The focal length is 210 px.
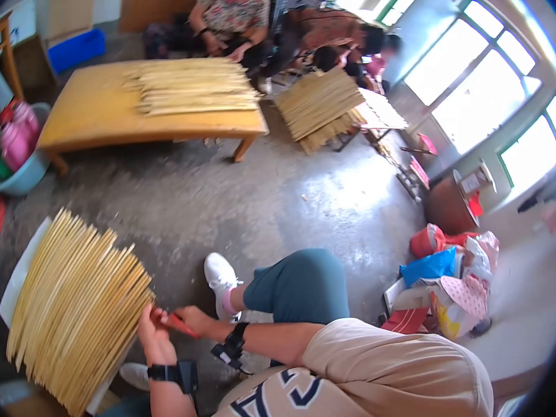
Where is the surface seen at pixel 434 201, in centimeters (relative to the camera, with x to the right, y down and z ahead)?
(154.0, -6.0, 168.5)

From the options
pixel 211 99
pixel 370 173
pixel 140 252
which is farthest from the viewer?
pixel 370 173

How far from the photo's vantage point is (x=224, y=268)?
71.3cm

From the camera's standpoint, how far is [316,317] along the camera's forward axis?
36.1 cm

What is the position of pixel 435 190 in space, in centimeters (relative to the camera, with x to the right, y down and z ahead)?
(157.1, -16.6, 169.5)

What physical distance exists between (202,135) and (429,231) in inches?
58.23

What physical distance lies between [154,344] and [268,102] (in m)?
1.403

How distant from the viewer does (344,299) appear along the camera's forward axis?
40.2 cm

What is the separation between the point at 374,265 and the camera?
1.099 metres

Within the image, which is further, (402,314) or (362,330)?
(402,314)

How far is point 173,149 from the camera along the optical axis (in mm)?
875

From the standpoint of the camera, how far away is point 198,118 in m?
0.677

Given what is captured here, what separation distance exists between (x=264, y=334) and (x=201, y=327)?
13.8 cm

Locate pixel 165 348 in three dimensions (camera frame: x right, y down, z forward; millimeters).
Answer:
(-214, 279, 312)

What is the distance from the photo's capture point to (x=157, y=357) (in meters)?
0.283

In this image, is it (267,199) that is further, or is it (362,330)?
(267,199)

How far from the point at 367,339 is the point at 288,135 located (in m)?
1.173

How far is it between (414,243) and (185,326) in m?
1.598

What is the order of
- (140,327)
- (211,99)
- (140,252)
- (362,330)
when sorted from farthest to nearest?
1. (211,99)
2. (140,252)
3. (140,327)
4. (362,330)

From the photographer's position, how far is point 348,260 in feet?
3.412

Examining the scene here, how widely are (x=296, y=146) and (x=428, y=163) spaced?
1895 millimetres

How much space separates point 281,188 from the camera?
3.375ft
